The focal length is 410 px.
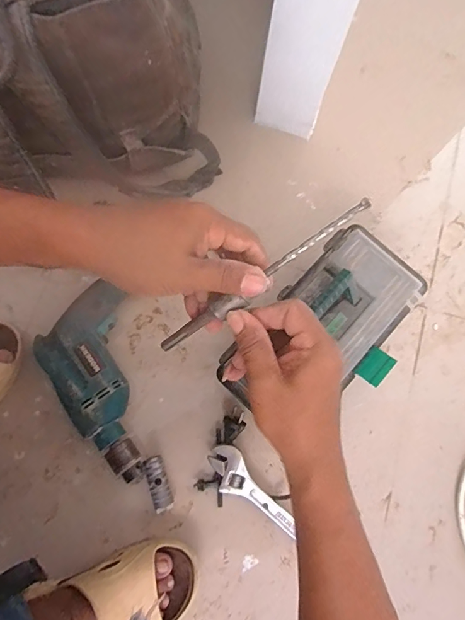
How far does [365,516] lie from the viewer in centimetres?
59.4

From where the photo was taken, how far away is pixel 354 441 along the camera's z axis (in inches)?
24.45

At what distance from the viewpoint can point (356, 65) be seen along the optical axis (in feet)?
2.490

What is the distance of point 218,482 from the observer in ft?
1.919

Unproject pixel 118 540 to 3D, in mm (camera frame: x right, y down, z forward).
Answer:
(-159, 320, 571)

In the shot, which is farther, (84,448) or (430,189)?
(430,189)

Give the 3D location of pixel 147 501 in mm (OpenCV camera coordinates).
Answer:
(-122, 274, 586)

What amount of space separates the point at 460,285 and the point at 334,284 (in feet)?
0.990

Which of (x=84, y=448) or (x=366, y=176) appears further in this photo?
(x=366, y=176)

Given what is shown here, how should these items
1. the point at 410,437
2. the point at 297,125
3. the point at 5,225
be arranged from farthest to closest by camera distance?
the point at 297,125 > the point at 410,437 > the point at 5,225

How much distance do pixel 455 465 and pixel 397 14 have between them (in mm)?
817

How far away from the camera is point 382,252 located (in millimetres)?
567

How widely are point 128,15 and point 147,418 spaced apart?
49.4 cm

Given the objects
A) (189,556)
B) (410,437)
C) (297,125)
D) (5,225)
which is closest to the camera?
(5,225)

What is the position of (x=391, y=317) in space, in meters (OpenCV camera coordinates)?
(0.212, 0.011, 0.548)

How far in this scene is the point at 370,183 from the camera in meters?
0.718

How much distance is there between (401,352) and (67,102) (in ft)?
1.877

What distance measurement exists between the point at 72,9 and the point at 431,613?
82.5 centimetres

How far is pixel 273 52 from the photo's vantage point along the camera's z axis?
58.5 cm

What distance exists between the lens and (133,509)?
58.3 cm

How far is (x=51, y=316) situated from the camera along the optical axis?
641 mm

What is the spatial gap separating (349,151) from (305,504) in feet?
2.082
